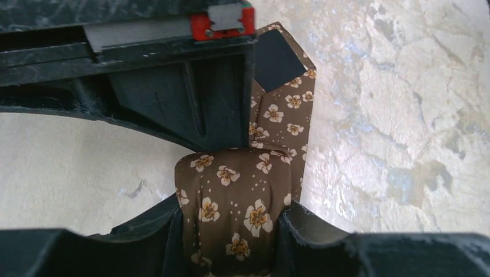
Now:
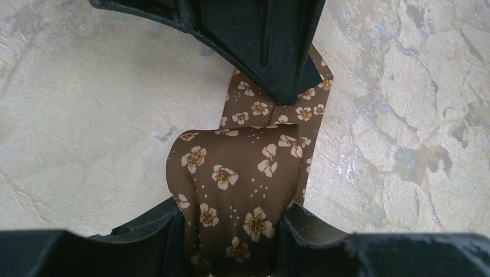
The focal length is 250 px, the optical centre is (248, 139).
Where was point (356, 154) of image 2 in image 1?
[344, 183]
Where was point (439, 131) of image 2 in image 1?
[431, 145]
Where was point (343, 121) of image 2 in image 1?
[325, 149]
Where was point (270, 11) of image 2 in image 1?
moved
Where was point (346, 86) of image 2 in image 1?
[323, 111]
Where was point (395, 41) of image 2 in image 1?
[368, 57]
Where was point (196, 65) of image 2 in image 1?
hidden
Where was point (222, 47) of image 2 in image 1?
moved
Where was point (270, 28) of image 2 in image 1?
moved
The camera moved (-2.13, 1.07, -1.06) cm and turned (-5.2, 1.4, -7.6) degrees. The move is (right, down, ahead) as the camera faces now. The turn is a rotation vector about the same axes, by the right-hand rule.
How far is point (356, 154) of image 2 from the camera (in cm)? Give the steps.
Same point in image 1: (344, 183)
Lens distortion: small
With the camera's turn undone = (344, 183) rotated by (5.2, -1.4, 7.6) degrees = (331, 171)
Disparity in x = 331 - 356 = -25 px
Pixels from centre = 331 - 248 = 83 px
Depth = (focal length · move right - pixels from centre · move ahead) / disparity = (250 · (-2.13) - 83 · (-1.06)) / (-25) = (-532.5 - (-87.98)) / (-25) = -444.52 / (-25) = 17.8 cm
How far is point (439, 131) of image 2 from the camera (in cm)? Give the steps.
Same point in image 1: (431, 145)
Lens distortion: small
With the camera's turn undone = (431, 145) rotated by (5.2, -1.4, 7.6) degrees = (421, 146)
Disparity in x = 421 - 439 = -18 px
Pixels from centre = 421 - 248 = 173 px
Depth = (focal length · move right - pixels from centre · move ahead) / disparity = (250 · (-2.13) - 173 · (-1.06)) / (-18) = (-532.5 - (-183.38)) / (-18) = -349.12 / (-18) = 19.4 cm
